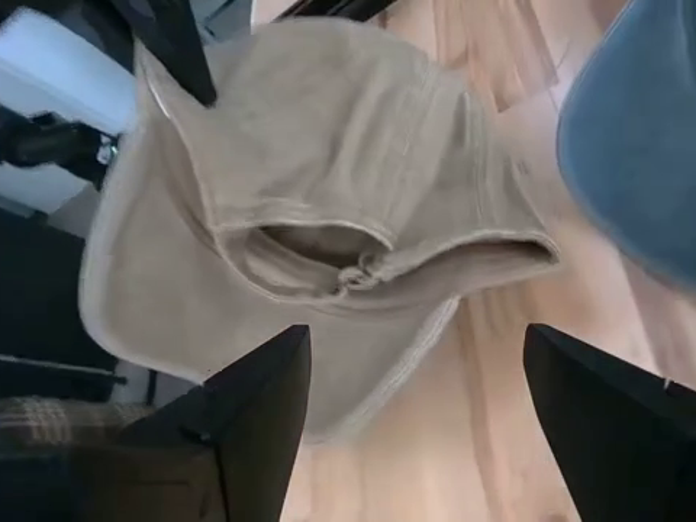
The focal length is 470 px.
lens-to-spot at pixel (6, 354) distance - 72.6in.
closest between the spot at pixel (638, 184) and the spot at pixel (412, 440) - The spot at pixel (638, 184).
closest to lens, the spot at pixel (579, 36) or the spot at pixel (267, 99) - The spot at pixel (267, 99).
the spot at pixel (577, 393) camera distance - 3.1in.
